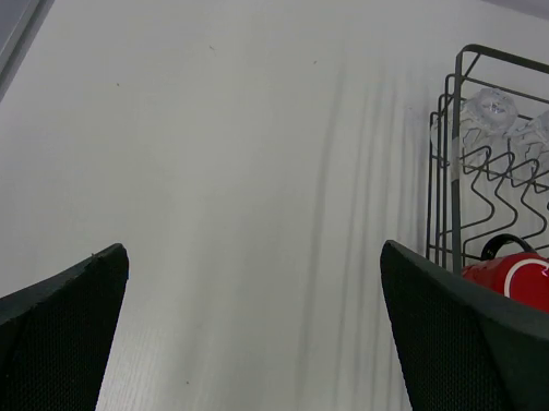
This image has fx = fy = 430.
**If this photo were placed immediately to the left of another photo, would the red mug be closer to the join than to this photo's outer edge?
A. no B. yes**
B

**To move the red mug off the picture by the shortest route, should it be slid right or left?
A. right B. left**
A

